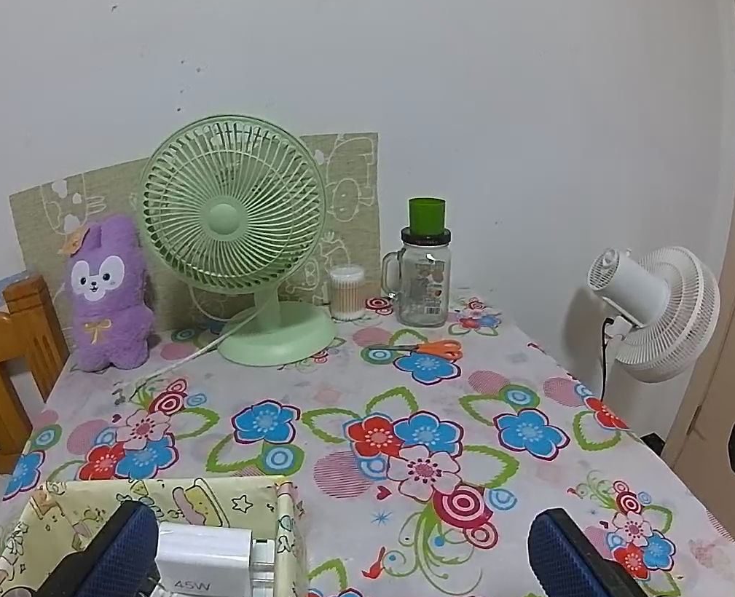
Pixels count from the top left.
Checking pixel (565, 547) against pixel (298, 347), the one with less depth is pixel (565, 547).
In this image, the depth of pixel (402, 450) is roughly 0.424 meters.
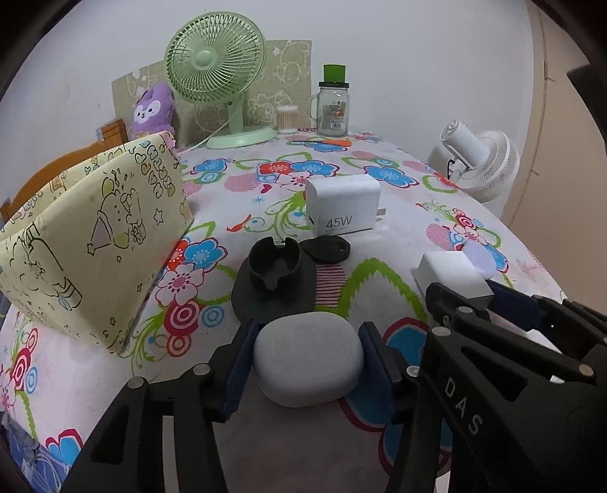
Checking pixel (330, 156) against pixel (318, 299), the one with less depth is pixel (318, 299).
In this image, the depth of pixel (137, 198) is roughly 0.123 meters.
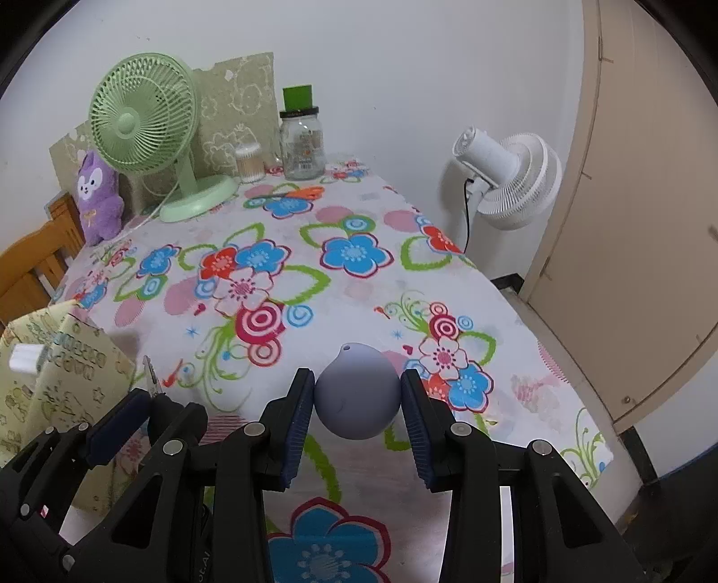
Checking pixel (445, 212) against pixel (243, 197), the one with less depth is pixel (243, 197).
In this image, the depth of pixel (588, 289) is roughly 0.846 meters.
